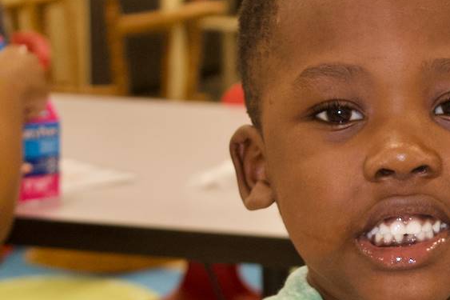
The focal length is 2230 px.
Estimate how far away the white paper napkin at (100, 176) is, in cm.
155.4
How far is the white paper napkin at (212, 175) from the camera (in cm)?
153.8
